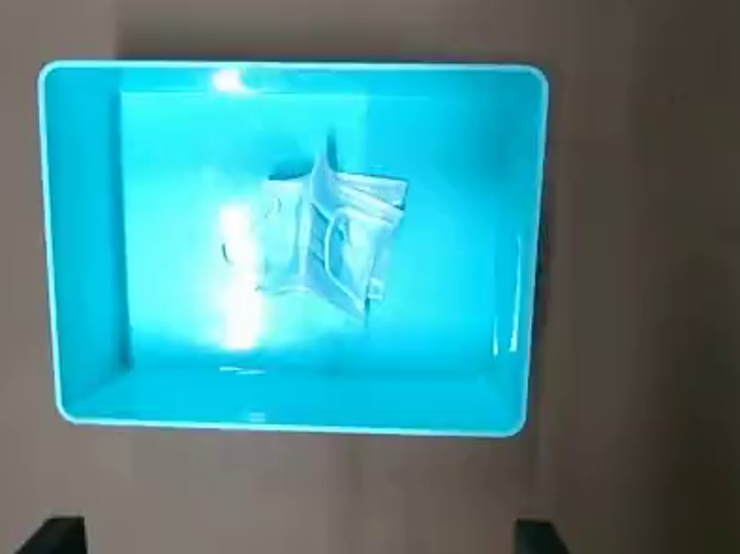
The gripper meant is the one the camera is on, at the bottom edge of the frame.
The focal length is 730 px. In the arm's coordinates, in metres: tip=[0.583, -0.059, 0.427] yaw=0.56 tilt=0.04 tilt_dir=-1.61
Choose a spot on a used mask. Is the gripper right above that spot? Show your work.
Used mask: at (337, 233)
Going straight down, the gripper lands at: (353, 275)
Gap right in the picture ≈ -0.013 m
Gap up in the picture ≈ 0.033 m
Picture right, in the arm's axes = (cos(yaw), sin(yaw)) = (cos(0.56), sin(0.56)) = (0.847, 0.531)
Picture up, in the arm's axes = (-sin(yaw), cos(yaw)) = (-0.531, 0.847)
Move = gap right * picture right + gap up * picture up = -0.013 * (0.847, 0.531) + 0.033 * (-0.531, 0.847) = (-0.029, 0.021) m
New position = tip + move = (0.583, -0.059) + (-0.029, 0.021) = (0.554, -0.038) m
Distance to move = sqrt((-0.029)^2 + 0.021^2) = 0.036 m
Lined up (within 0.02 m)? 0.036 >= 0.02, so no
